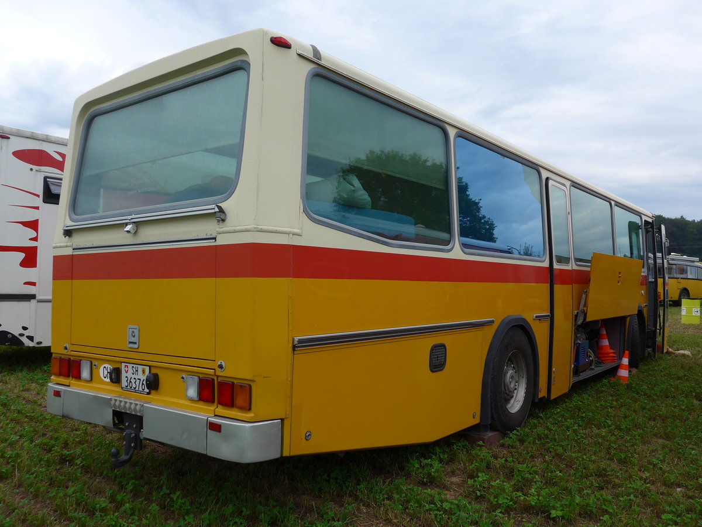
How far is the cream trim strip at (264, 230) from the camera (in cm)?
328.1
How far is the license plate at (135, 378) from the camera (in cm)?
368.6
